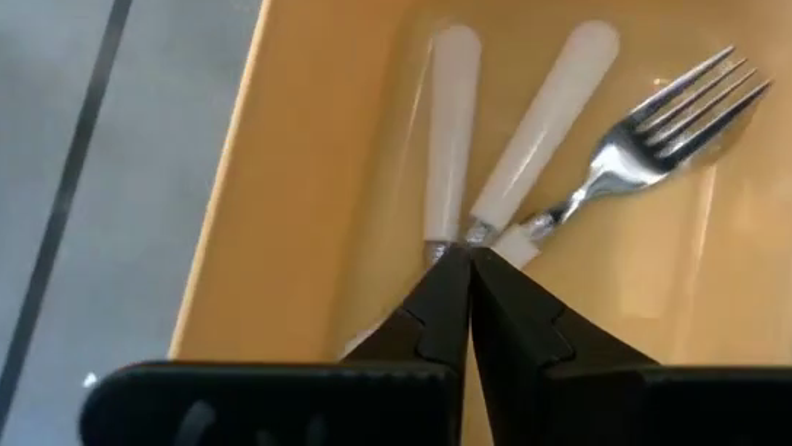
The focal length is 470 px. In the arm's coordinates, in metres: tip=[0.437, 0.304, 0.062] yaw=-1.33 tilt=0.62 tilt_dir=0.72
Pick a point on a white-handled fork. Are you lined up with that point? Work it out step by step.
White-handled fork: at (648, 146)
Spot straight below the gripper: (515, 273)
Gap right in the picture ≈ 0.048 m
Gap up in the picture ≈ 0.043 m
Picture right, in the arm's axes = (cos(yaw), sin(yaw)) = (cos(-1.33), sin(-1.33)) = (0.238, -0.971)
Picture up, in the arm's axes = (-sin(yaw), cos(yaw)) = (0.971, 0.238)
Move = gap right × picture right + gap up × picture up = 0.048 × (0.238, -0.971) + 0.043 × (0.971, 0.238) = (0.053, -0.036) m
Goal = tip + move = (0.437, 0.304) + (0.053, -0.036) = (0.490, 0.268) m
Distance to move = √(0.053² + (-0.036)²) = 0.064 m
Lined up (within 0.02 m)? 0.064 ≥ 0.02, so no
